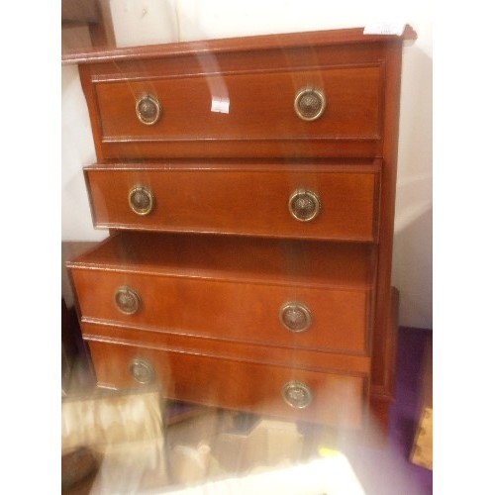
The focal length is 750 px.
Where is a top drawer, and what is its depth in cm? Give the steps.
Location: (240, 105)
Endpoints: (91, 108), (382, 99)
Span in pixels = √((382 − 91)² + (108 − 99)²) = 291 px
Physical span ≈ 47.6 cm
Distance = focal length × physical span / span in pixels = 750 × 47.6 / 291 = 122.7 cm
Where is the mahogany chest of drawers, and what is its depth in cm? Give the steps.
Location: (247, 223)
Endpoints: (241, 39), (249, 410)
Span in pixels = √((249 − 241)² + (410 − 39)²) = 371 px
Physical span ≈ 61.2 cm
Distance = focal length × physical span / span in pixels = 750 × 61.2 / 371 = 123.7 cm
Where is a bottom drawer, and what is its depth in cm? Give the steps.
Location: (235, 383)
Endpoints: (92, 357), (361, 405)
Span in pixels = √((361 − 92)² + (405 − 357)²) = 273 px
Physical span ≈ 46.7 cm
Distance = focal length × physical span / span in pixels = 750 × 46.7 / 273 = 128.3 cm
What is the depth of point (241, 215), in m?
1.232
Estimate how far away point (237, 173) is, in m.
1.201
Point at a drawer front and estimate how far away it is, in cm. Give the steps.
Location: (227, 309)
Endpoints: (78, 294), (366, 324)
Span in pixels = √((366 − 78)² + (324 − 294)²) = 290 px
Physical span ≈ 47.1 cm
Distance = focal length × physical span / span in pixels = 750 × 47.1 / 290 = 121.8 cm
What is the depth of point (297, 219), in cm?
120.4
